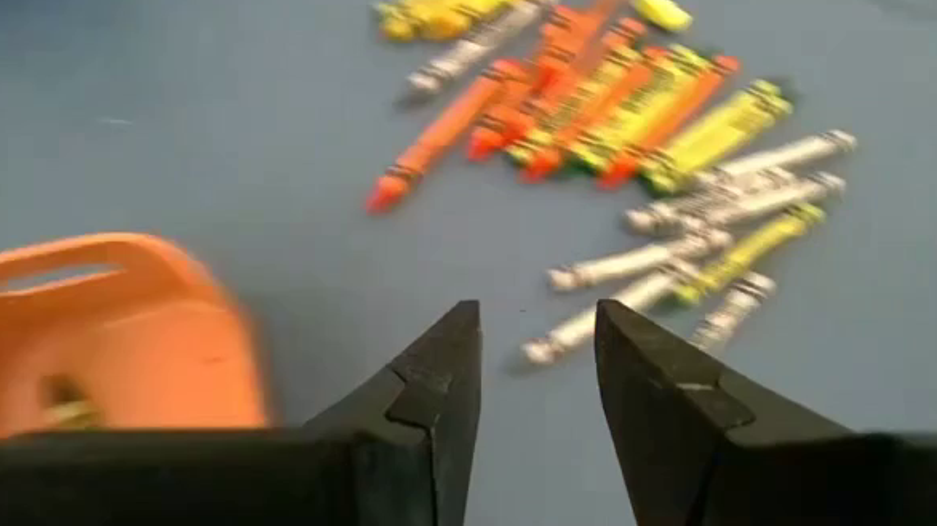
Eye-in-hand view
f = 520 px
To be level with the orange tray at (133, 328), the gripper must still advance 75 millimeters.
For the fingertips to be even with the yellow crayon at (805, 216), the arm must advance 126 millimeters.
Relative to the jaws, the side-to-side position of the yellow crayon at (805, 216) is 128 millimeters right.
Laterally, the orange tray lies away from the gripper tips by 147 millimeters left.
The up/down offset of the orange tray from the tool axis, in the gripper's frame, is 45 millimeters down.
